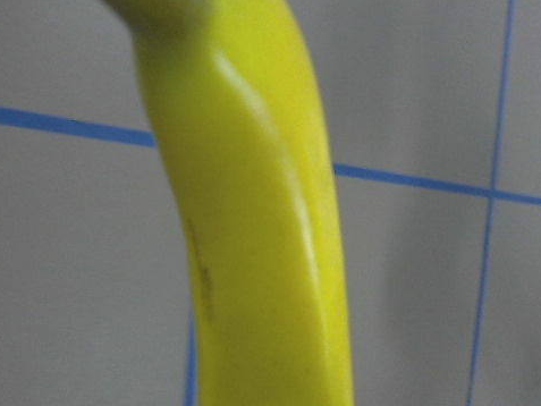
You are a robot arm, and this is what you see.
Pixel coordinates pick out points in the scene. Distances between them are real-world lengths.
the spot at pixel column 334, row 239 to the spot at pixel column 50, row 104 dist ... 23 cm.
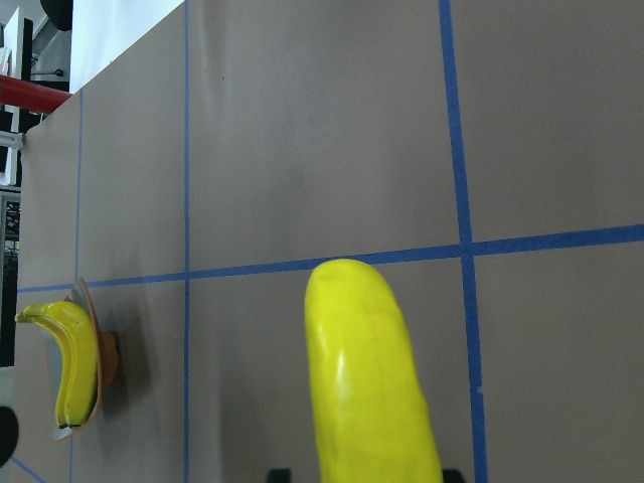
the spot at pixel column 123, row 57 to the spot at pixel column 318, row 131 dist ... 52 cm.
